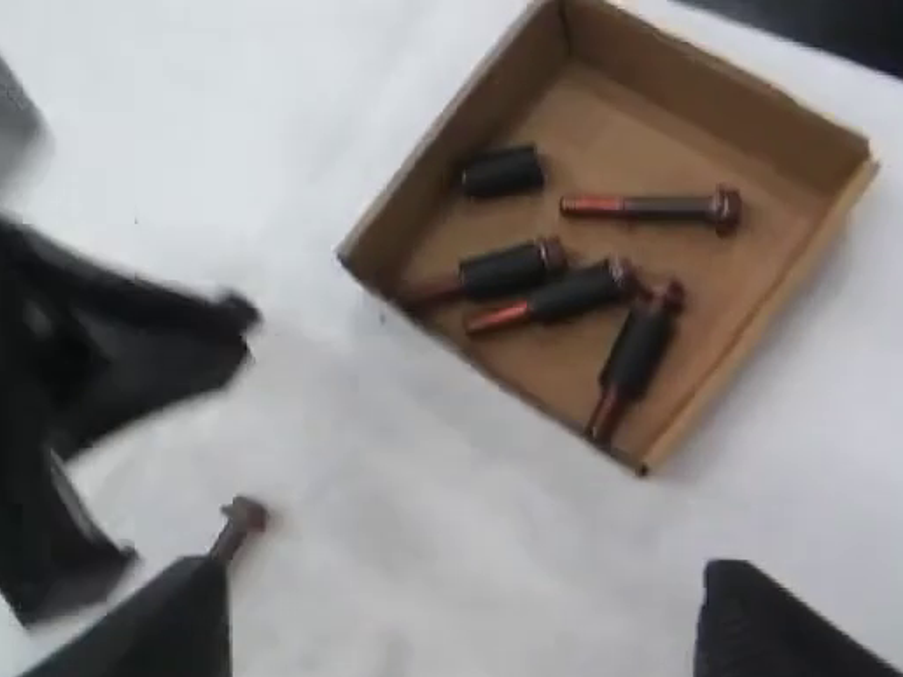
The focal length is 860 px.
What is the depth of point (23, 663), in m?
0.364
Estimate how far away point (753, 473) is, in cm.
34.0
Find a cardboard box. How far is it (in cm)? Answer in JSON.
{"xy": [629, 109], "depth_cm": 38.5}
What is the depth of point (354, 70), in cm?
41.2
